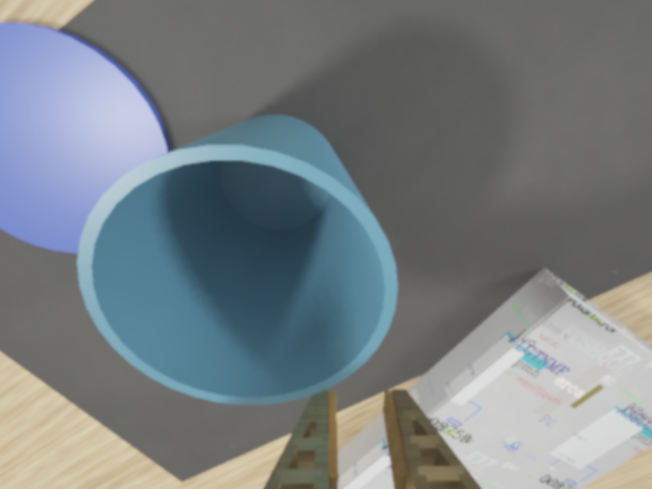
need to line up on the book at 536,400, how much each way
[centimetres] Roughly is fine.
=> right by 9 and down by 7
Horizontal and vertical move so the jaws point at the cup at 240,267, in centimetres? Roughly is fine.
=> left by 4 and up by 2
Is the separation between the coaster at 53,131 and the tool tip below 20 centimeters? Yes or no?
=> Yes
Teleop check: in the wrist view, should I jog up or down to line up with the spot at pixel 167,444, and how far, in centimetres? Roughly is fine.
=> down by 13
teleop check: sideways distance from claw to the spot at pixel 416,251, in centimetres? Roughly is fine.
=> right by 3
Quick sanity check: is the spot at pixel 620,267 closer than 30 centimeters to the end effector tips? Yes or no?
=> Yes
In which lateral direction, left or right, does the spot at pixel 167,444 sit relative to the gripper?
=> left
